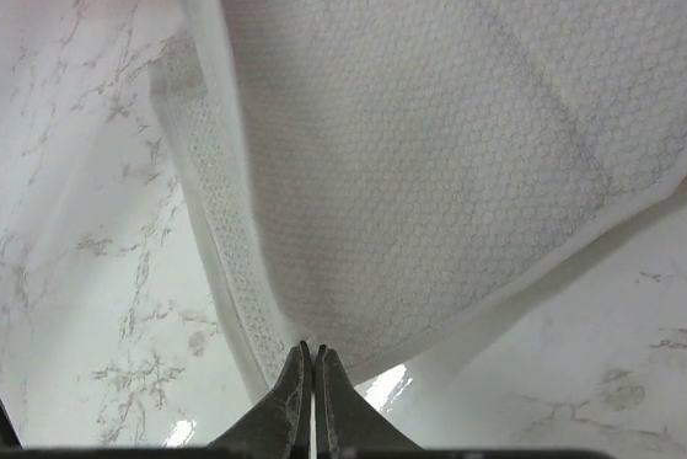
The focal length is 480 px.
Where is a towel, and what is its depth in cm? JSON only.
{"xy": [391, 160], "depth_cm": 19.8}
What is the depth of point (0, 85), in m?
0.432
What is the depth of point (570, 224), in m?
0.164
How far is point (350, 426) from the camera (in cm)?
8.7
